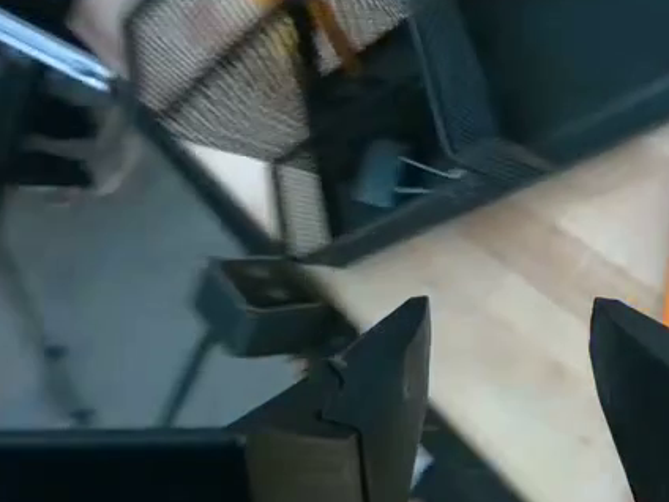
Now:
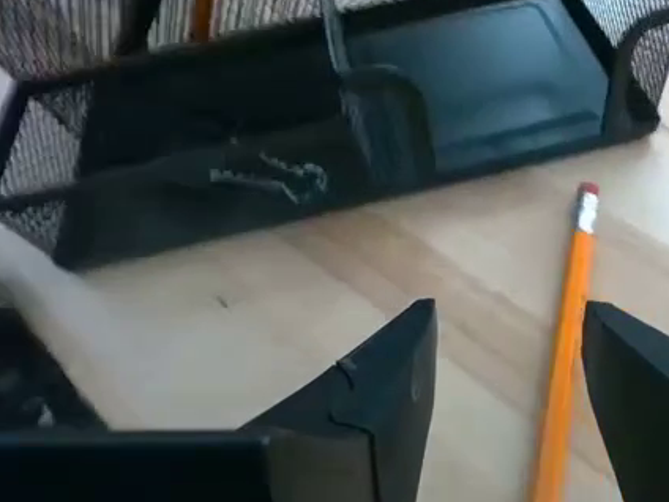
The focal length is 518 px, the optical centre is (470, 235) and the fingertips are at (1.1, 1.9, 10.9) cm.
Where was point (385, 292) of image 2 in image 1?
[535, 271]
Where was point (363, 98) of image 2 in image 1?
[468, 171]
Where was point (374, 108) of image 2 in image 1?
[477, 174]
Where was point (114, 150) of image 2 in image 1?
[339, 174]
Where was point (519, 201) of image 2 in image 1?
[633, 174]
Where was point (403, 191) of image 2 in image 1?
[533, 178]
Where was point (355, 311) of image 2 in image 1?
[517, 288]
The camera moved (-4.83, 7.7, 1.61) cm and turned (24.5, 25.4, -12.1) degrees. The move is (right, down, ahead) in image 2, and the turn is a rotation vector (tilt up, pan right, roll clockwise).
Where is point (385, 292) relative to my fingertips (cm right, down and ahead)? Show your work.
In image 1: (535, 271)
Lens distortion: small
Without the rotation = (535, 271) rotated by (-24.5, -25.4, 12.1) degrees = (251, 516)
Disparity in y = 516 - 292 = 224 px
Pixels from centre = 516 - 235 = 281 px
Depth = (focal length * move down - pixels from centre * move ahead) / disparity = (518 * 7.7 - 281 * 1.61) / 224 = (3988.6 - 452.41) / 224 = 3536.19 / 224 = 15.8 cm
Right of the camera = (x - centre x) * depth / focal length = (385 - 470) * 15.8 / 518 = -2.6 cm
Down from the camera = (y - centre y) * depth / focal length = (292 - 235) * 15.8 / 518 = 1.7 cm
Offset = (right, down, depth) - fingertips = (-2.6, 1.7, 15.8) - (1.1, 1.9, 10.9) = (-3.7, -0.2, 4.9) cm
Between the fingers? no
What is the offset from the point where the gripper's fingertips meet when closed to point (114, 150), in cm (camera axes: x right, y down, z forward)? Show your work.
In image 1: (339, 174)
Lens distortion: small
Without the rotation = (339, 174) rotated by (-24.5, -25.4, 12.1) degrees = (24, 352)
Disparity in y = 352 - 150 = 202 px
Pixels from centre = 352 - 235 = 117 px
Depth = (focal length * move down - pixels from centre * move ahead) / disparity = (518 * 7.7 - 117 * 1.61) / 202 = (3988.6 - 188.37) / 202 = 3800.23 / 202 = 18.8 cm
Right of the camera ≈ -13.1 cm
Down from the camera ≈ -3.1 cm
Offset = (right, down, depth) - fingertips = (-13.1, -3.1, 18.8) - (1.1, 1.9, 10.9) = (-14.2, -5.0, 7.9) cm
Between the fingers? no
